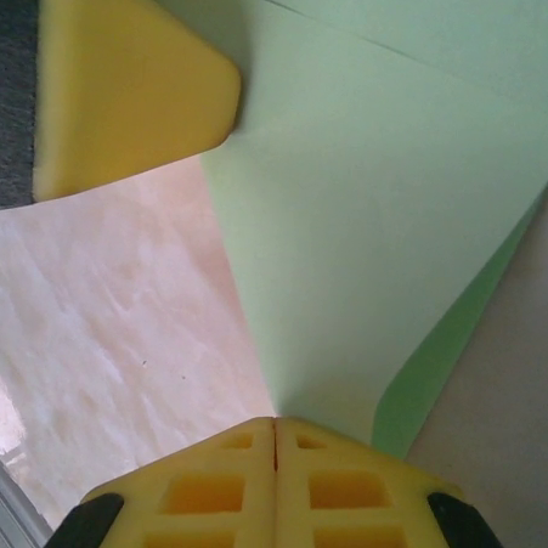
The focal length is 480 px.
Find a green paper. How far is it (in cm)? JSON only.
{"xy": [371, 178], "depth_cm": 8.0}
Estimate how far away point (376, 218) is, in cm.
8.1
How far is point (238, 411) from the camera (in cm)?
11.4
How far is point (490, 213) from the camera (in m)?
0.070
